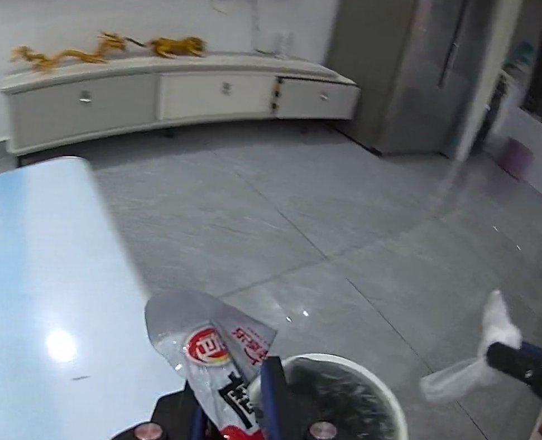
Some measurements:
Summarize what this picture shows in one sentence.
A gripper holds a crumpled printed wrapper near a white-rimmed bin in a grey-tiled room, with a white table on the left and a low cabinet topped with golden ornaments along the back wall.
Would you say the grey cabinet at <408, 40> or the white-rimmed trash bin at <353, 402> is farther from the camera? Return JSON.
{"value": "grey cabinet"}
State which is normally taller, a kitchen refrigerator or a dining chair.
A kitchen refrigerator
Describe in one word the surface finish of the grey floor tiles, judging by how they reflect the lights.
glossy
